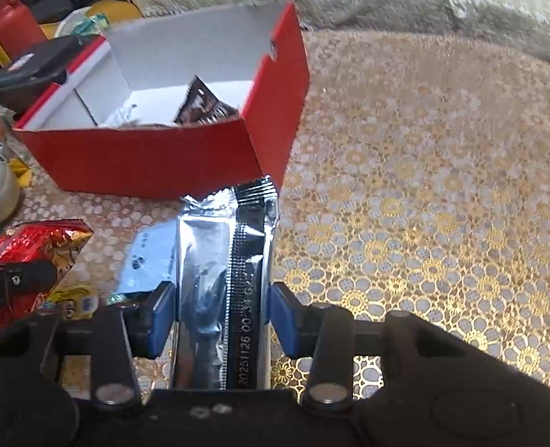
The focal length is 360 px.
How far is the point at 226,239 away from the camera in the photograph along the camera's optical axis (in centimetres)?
13.8

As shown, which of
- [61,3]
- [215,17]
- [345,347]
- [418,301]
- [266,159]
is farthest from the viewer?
[61,3]

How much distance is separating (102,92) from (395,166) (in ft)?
1.27

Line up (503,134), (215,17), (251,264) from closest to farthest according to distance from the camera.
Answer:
1. (251,264)
2. (503,134)
3. (215,17)

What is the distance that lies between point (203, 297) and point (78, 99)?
39.1cm

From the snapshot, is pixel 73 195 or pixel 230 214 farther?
pixel 73 195

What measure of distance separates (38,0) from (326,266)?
221.9 cm

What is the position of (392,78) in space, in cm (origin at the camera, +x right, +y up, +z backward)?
(14.9, 17.4, -40.5)

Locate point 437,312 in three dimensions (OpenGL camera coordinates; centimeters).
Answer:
(11.9, -6.4, -23.9)

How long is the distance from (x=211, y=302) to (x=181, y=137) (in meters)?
0.16

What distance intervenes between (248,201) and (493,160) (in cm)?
28.5

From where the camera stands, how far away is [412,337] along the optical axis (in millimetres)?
81

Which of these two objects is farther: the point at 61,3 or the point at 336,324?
the point at 61,3

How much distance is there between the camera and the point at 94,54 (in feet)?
1.32

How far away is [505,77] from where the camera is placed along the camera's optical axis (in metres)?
0.38

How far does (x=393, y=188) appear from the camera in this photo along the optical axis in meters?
0.31

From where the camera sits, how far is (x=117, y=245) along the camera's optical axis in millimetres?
326

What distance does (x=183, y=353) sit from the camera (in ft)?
0.40

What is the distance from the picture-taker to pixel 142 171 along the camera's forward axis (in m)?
0.31

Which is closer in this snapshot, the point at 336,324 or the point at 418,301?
the point at 336,324

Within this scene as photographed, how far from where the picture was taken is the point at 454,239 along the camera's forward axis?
10.59 inches

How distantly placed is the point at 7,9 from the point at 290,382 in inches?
32.53

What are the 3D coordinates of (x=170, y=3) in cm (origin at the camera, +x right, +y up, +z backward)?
(-38.0, 85.6, -117.8)
